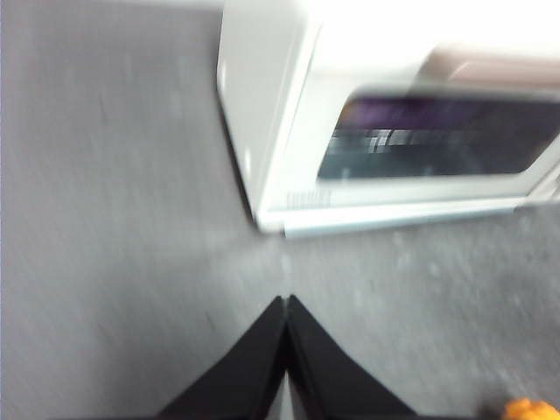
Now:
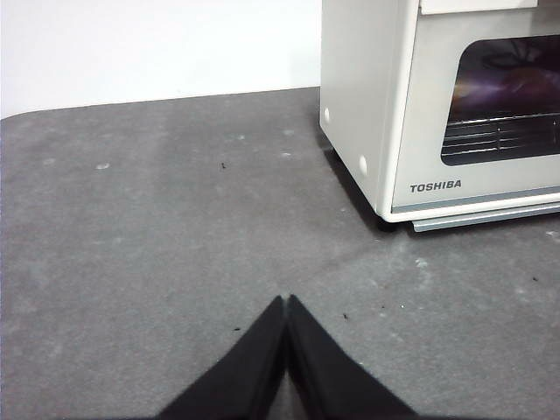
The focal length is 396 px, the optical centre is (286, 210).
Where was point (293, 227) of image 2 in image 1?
[172, 204]
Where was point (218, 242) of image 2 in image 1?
[87, 217]
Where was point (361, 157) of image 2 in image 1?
[247, 151]
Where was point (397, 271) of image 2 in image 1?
[262, 267]
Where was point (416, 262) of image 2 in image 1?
[281, 257]
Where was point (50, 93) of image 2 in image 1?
out of view
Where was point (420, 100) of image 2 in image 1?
[303, 132]
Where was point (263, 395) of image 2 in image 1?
on the gripper
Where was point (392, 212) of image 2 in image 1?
[266, 212]
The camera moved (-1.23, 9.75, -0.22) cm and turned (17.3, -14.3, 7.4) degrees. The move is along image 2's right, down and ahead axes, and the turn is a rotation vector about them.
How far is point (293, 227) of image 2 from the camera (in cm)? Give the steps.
Same point in image 1: (172, 204)
Lens distortion: small
With the camera's turn undone = (172, 204) rotated by (-17.3, 14.3, -7.4) degrees = (280, 334)
Parallax in y = 334 − 227 = 107 px
Pixels from centre = 334 − 210 = 124 px
Depth = (focal length × move down − pixels from centre × move ahead) / parallax = (396 × 9.75 − 124 × (-0.22)) / 107 = (3861 − (-27.28)) / 107 = 3888.28 / 107 = 36.3 cm
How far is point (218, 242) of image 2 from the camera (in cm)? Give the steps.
Same point in image 1: (87, 217)
Lens distortion: small
With the camera's turn undone = (87, 217) rotated by (-17.3, 14.3, -7.4) degrees = (202, 354)
Parallax in y = 354 − 242 = 112 px
Pixels from centre = 354 − 210 = 144 px
Depth = (focal length × move down − pixels from centre × move ahead) / parallax = (396 × 9.75 − 144 × (-0.22)) / 112 = (3861 − (-31.68)) / 112 = 3892.68 / 112 = 34.8 cm
